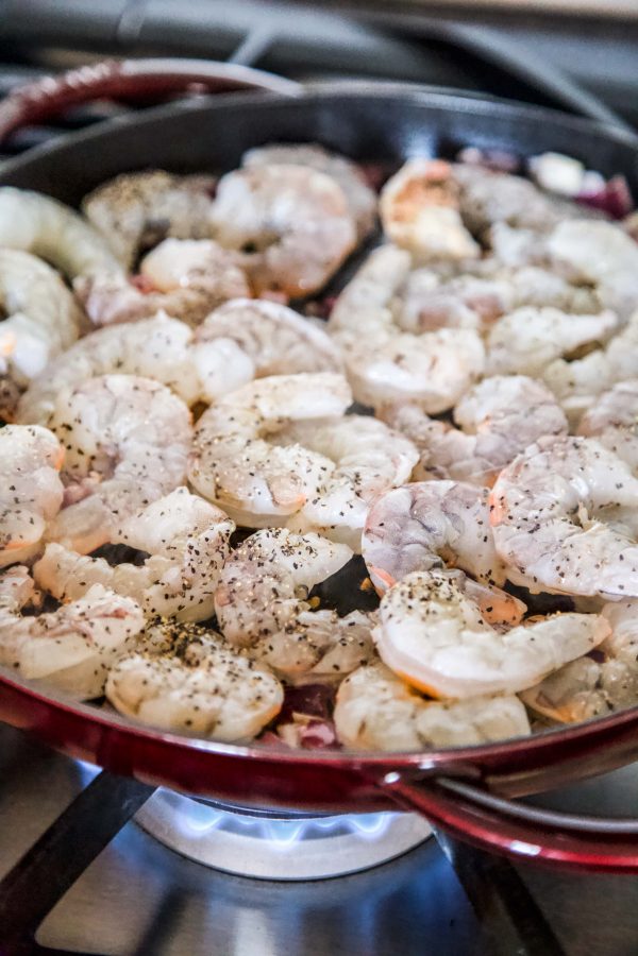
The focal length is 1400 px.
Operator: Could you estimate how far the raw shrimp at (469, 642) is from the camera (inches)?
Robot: roughly 16.4 inches
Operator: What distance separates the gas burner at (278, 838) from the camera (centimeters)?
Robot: roughly 46.6 centimeters
